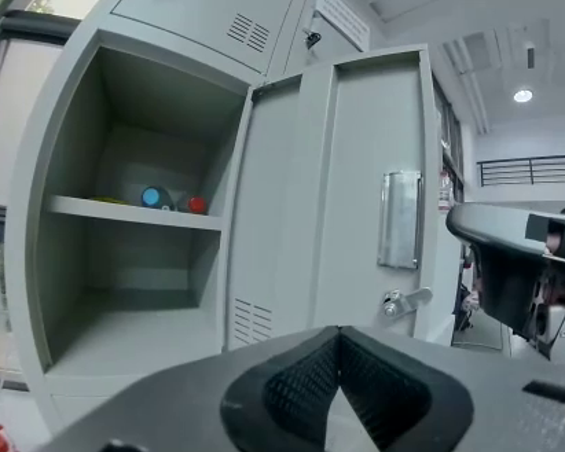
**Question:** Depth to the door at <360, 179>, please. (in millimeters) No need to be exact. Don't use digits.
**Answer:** One hundred ninety-three millimetres.

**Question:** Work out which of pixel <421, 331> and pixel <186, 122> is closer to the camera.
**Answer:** Pixel <421, 331>.

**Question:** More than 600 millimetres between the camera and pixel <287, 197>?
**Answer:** Nope.

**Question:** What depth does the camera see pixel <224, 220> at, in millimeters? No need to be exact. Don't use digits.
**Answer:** Two hundred eighty-seven millimetres.

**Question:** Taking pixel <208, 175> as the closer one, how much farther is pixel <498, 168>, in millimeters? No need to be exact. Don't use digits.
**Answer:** Three thousand eight millimetres.

